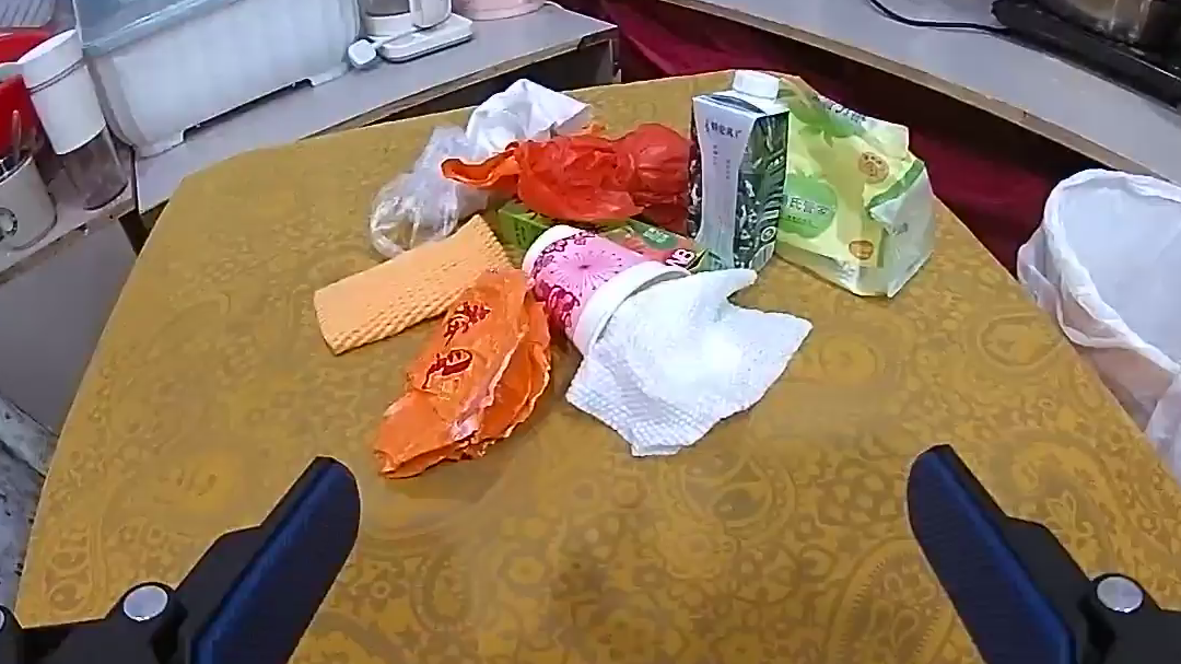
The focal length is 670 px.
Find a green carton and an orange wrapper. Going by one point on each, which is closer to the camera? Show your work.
Green carton: pixel (741, 178), depth ≈ 39.2 cm
Orange wrapper: pixel (463, 381), depth ≈ 32.2 cm
Comparison: 32.2 < 39.2
Answer: orange wrapper
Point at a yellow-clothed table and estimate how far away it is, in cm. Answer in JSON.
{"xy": [627, 643], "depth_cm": 25.2}
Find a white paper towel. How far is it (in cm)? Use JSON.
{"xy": [692, 364], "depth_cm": 35.1}
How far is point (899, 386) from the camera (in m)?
0.360
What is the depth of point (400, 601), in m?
0.264
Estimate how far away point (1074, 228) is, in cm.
47.5
